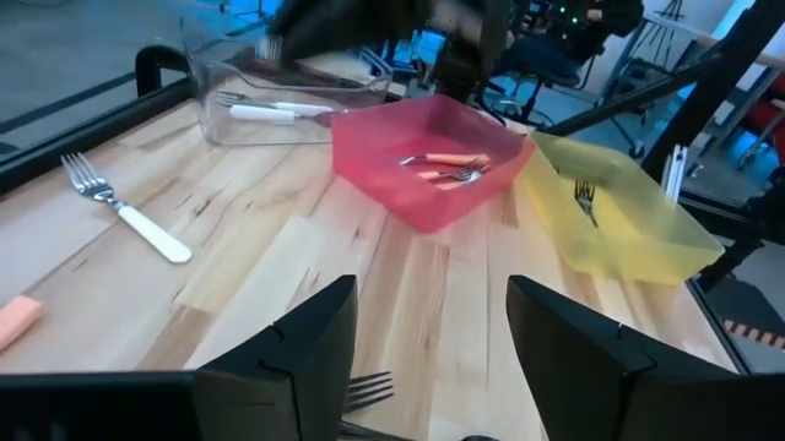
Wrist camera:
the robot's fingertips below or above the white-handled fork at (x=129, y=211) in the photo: below
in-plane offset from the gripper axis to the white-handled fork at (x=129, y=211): left by 9.8 inches, down by 2.1 inches
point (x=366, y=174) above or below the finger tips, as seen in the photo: above
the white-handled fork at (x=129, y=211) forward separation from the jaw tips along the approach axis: 9.2 inches
